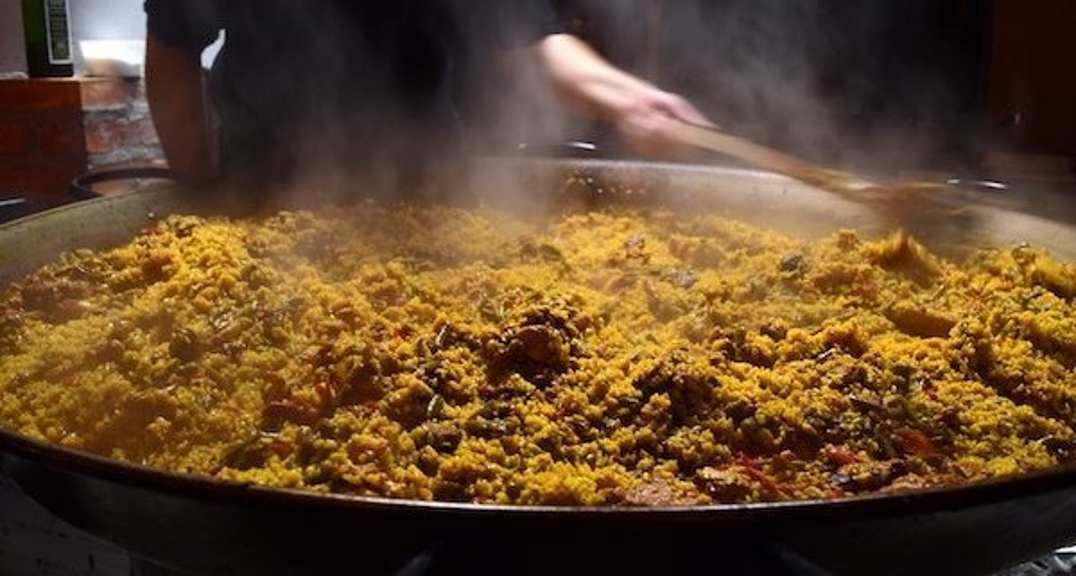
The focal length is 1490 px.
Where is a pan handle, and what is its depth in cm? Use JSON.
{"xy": [115, 174], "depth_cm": 230.3}
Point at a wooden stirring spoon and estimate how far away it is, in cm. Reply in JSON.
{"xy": [793, 165], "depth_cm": 203.7}
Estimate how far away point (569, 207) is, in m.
2.50
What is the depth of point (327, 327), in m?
1.86
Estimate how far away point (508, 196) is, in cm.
250.7
